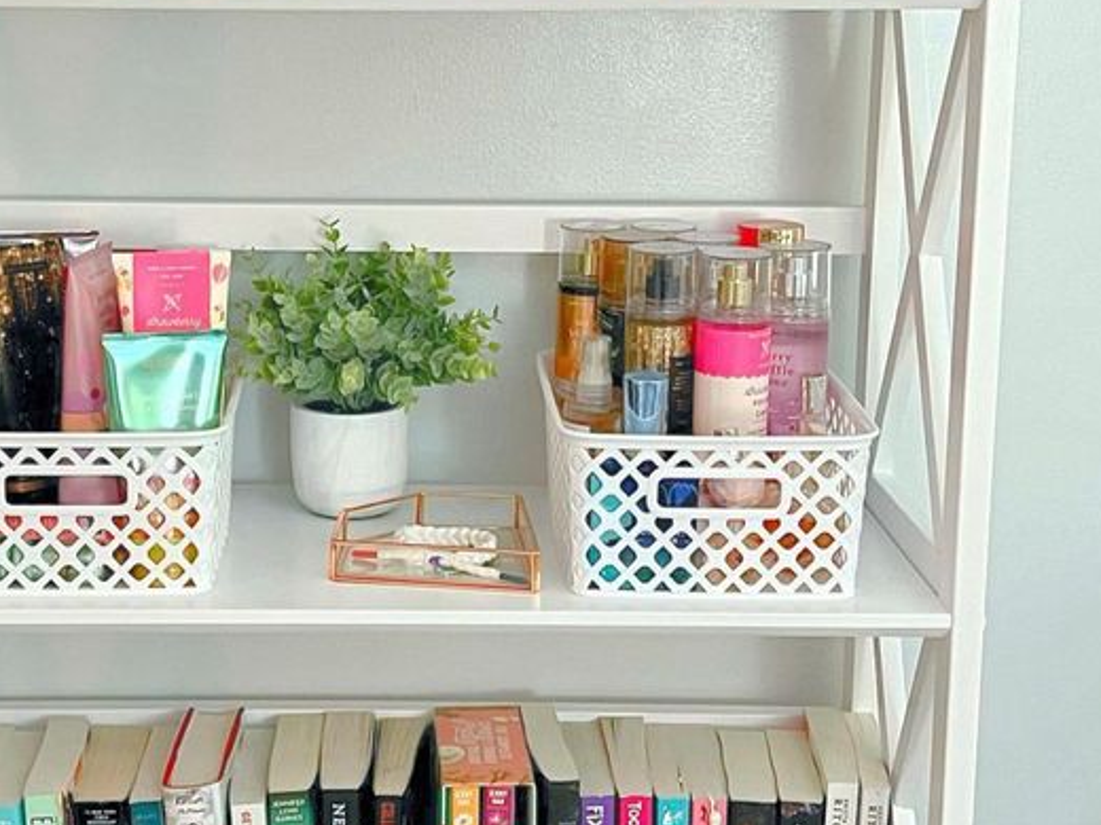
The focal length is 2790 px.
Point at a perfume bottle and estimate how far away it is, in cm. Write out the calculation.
Pixel: (733, 358)
Endpoints: (731, 506), (733, 248)
Size in the image = sqrt((733 - 731)^2 + (506 - 248)^2) = 258 px
True size: about 15.3 cm
Distance from the camera = focal length * true size / size in the image = 2790 * 15.3 / 258 = 165.5 cm
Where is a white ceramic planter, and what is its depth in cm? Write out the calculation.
Pixel: (348, 457)
Endpoints: (291, 464), (407, 449)
Size in the image = sqrt((407 - 291)^2 + (464 - 449)^2) = 117 px
True size: about 7.4 cm
Distance from the camera = focal length * true size / size in the image = 2790 * 7.4 / 117 = 176.5 cm
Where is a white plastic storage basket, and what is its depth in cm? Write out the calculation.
Pixel: (708, 536)
Endpoints: (551, 502), (860, 510)
Size in the image = sqrt((860 - 551)^2 + (510 - 502)^2) = 309 px
True size: about 18.2 cm
Distance from the camera = focal length * true size / size in the image = 2790 * 18.2 / 309 = 164.3 cm
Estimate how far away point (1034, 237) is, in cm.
186.2
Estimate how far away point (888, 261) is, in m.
1.832
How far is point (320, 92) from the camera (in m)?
1.846
